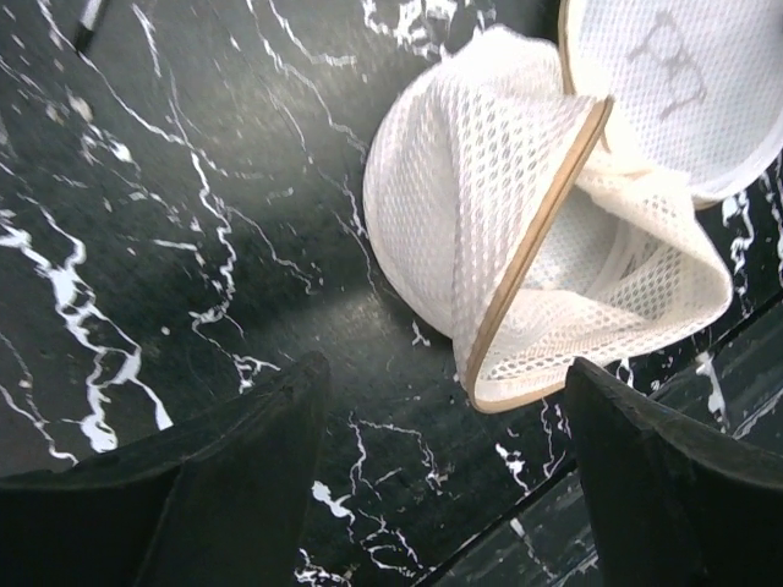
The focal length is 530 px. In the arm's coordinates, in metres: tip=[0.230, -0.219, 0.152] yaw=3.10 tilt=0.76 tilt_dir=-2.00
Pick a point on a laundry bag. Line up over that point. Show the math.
Laundry bag: at (465, 186)
Going straight down, the gripper lands at: (359, 288)
Offset right in the image ≈ 0.019 m
Offset up in the image ≈ 0.049 m
Image right, in the arm's axes = (cos(yaw), sin(yaw)) = (cos(3.10), sin(3.10)) = (-0.999, 0.042)
Image up, in the arm's axes = (-sin(yaw), cos(yaw)) = (-0.042, -0.999)
Move = offset right × image right + offset up × image up = 0.019 × (-0.999, 0.042) + 0.049 × (-0.042, -0.999) = (-0.021, -0.048) m
Goal = tip + move = (0.230, -0.219) + (-0.021, -0.048) = (0.209, -0.267) m
Length of the move = √((-0.021)² + (-0.048)²) = 0.052 m
Lined up before moving (within 0.02 m)? 0.052 ≥ 0.02, so no
